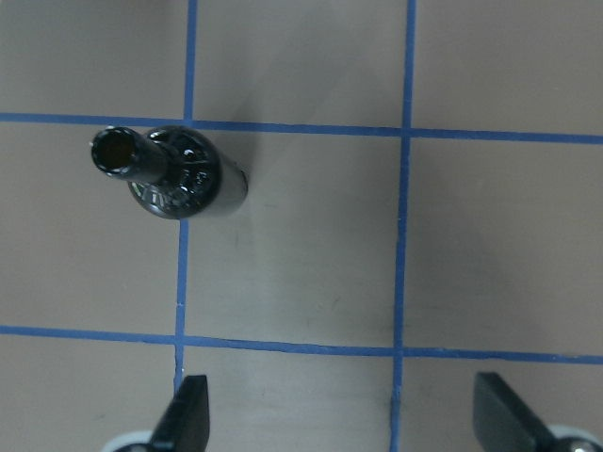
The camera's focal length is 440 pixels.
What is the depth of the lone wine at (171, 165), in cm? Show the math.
Actual size ~ 7.1 cm
Edges: (138, 204), (200, 132)
Size in pixels = sqrt((200 - 138)**2 + (204 - 132)**2) = 95 px
Depth = focal length * actual size / size in pixels = 440 * 7.1 / 95 = 32.9 cm
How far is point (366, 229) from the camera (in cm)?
47.9
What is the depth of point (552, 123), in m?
0.473
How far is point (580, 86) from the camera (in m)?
0.472
